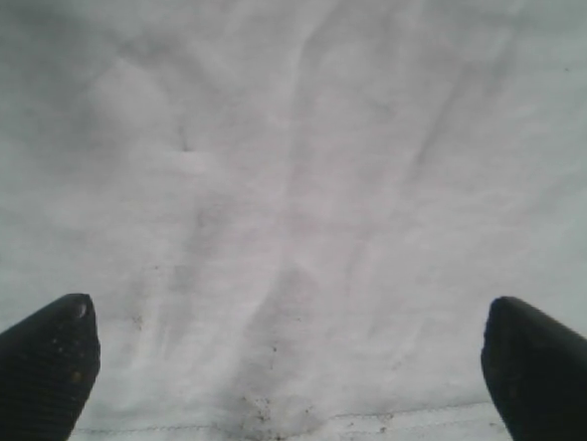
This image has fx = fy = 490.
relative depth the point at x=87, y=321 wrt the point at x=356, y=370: -6.1cm
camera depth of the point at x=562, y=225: 16.1cm
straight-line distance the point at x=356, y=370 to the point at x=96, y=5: 14.0cm
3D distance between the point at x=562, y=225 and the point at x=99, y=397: 16.3cm
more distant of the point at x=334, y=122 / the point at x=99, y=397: the point at x=99, y=397
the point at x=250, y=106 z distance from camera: 14.0cm
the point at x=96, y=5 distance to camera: 12.8cm
